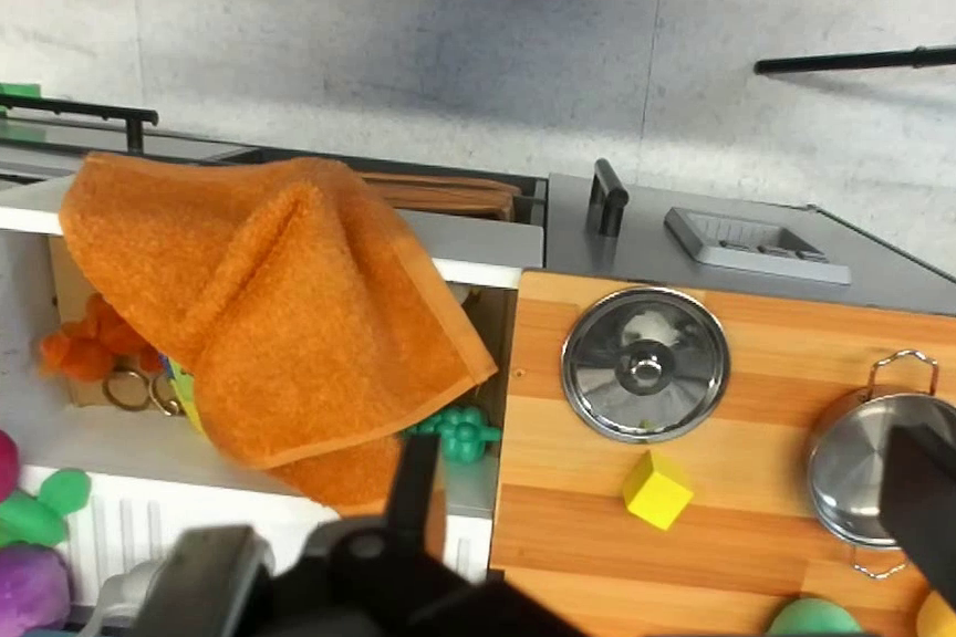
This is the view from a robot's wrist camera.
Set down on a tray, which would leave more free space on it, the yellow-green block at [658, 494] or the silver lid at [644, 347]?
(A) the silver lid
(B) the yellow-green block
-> B
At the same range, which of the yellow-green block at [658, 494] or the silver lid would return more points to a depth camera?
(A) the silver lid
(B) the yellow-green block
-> A
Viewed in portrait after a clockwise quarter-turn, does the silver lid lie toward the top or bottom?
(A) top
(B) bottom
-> B
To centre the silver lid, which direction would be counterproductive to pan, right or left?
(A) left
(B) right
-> A
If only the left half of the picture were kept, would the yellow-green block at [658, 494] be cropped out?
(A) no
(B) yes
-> B
